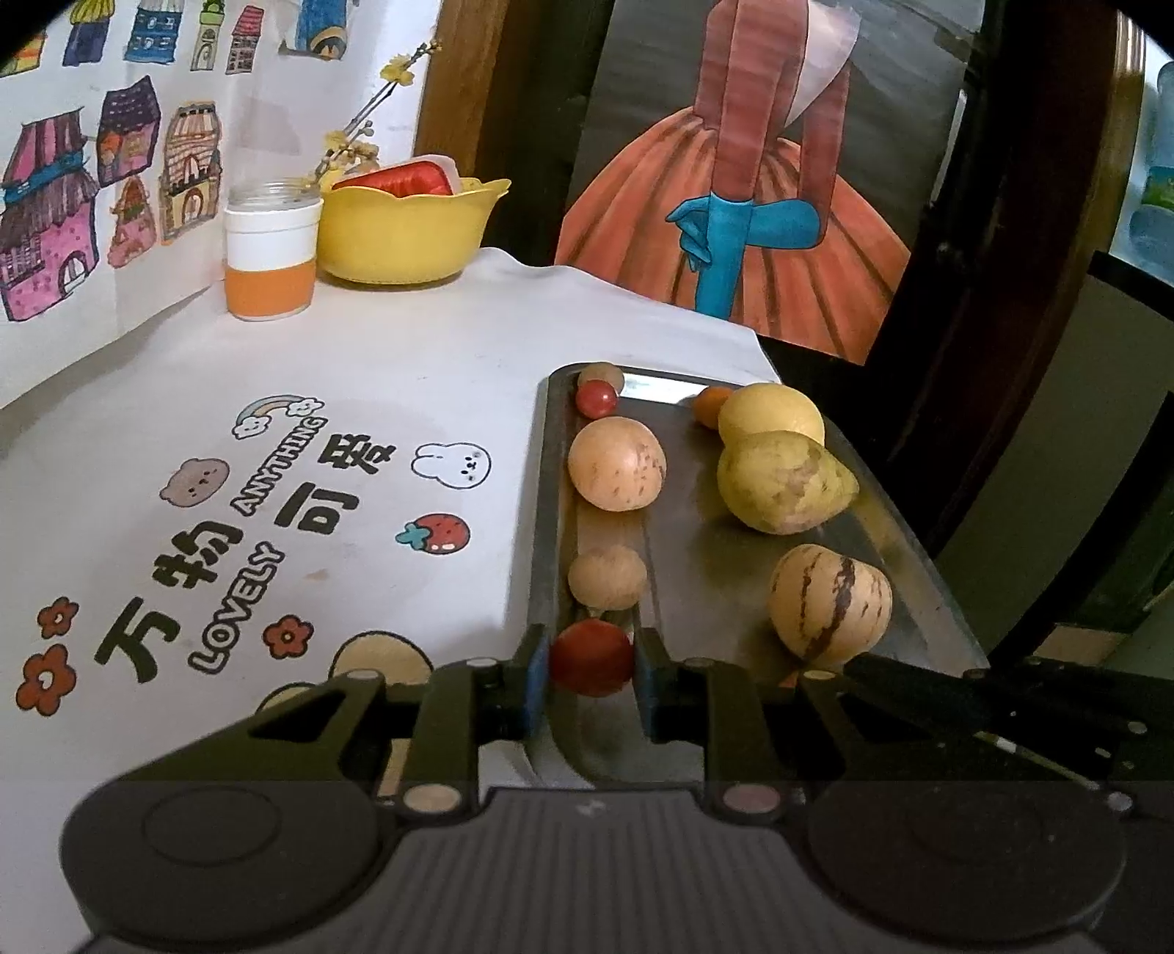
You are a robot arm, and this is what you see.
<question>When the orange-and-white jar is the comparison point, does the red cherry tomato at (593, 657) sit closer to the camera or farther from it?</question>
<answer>closer</answer>
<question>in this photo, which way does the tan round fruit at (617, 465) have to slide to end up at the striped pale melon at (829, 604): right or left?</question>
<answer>right</answer>
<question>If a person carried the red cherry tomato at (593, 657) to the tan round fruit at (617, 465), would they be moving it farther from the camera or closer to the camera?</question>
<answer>farther</answer>
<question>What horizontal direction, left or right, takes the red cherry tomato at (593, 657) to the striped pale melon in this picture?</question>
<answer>right</answer>
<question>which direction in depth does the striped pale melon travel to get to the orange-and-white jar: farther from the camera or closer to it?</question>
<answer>farther</answer>
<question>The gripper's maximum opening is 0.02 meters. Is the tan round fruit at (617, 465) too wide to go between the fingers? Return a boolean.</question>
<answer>True</answer>
